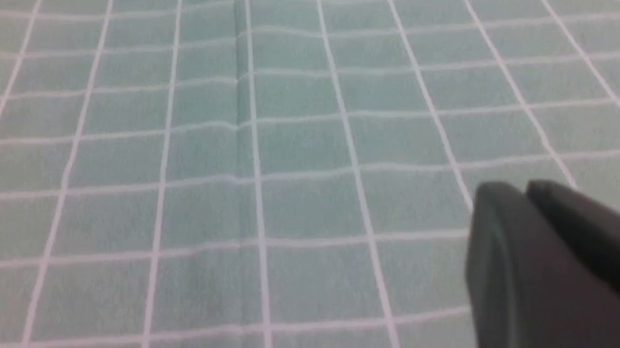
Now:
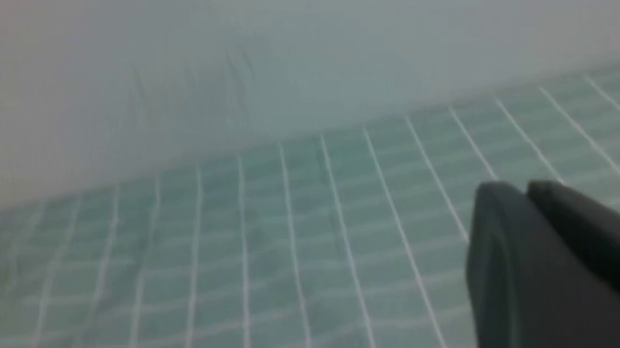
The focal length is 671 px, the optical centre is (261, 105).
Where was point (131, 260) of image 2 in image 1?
out of view
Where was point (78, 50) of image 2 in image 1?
out of view
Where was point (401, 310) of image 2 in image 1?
out of view
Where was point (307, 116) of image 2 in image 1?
out of view
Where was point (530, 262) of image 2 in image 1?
on the gripper
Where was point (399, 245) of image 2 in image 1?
out of view
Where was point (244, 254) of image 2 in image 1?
out of view
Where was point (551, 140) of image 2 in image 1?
out of view
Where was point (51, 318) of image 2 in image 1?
out of view
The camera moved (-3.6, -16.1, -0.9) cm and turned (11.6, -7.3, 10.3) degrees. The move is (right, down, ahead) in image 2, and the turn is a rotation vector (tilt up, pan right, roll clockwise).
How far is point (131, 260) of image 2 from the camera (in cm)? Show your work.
Same point in image 1: out of view, so can't triangulate
Estimated depth ≈ 62.5 cm
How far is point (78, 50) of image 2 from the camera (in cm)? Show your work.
Same point in image 1: out of view, so can't triangulate
Estimated depth ≈ 66.2 cm
